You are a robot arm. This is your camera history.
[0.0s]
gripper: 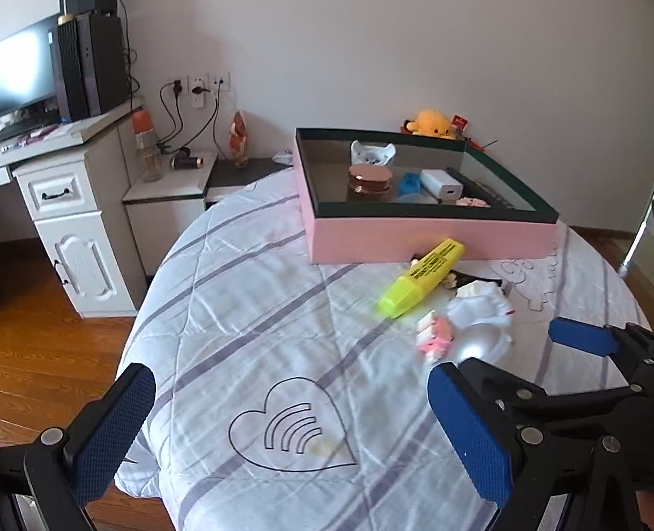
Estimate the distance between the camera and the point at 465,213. 0.286 m
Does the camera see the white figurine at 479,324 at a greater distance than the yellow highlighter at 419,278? nope
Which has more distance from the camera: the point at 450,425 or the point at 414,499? the point at 414,499
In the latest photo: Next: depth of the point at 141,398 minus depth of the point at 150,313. -0.143 m
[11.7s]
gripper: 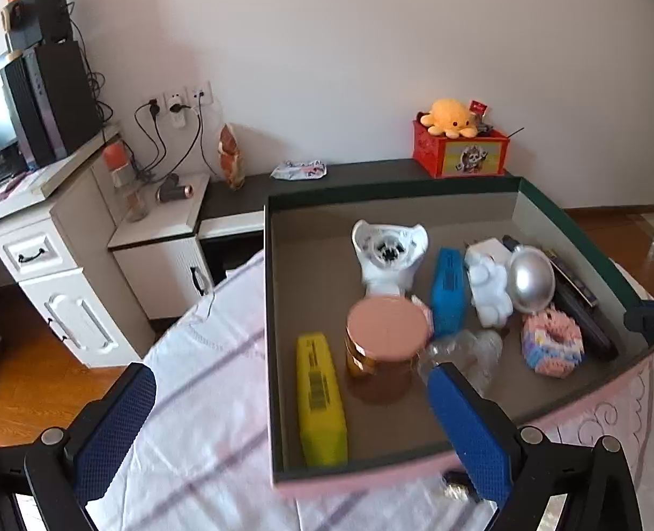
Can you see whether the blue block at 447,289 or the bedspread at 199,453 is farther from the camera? the blue block
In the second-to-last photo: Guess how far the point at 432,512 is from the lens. 0.131 m
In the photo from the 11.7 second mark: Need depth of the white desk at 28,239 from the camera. 0.605 m
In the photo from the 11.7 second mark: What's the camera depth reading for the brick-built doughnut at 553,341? 0.190 m
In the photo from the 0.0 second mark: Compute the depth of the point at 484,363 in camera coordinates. 0.147 m
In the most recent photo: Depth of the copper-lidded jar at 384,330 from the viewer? 0.173 m
